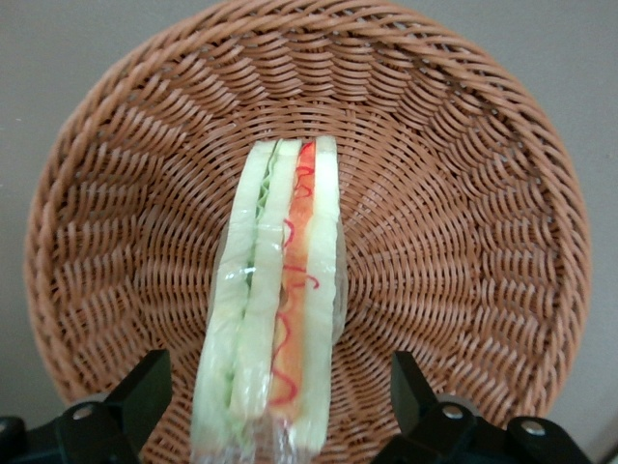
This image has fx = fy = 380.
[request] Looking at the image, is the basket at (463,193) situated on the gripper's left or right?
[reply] right
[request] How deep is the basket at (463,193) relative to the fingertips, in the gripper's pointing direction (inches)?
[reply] 3.0 inches
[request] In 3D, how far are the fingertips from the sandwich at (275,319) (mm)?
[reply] 32 millimeters
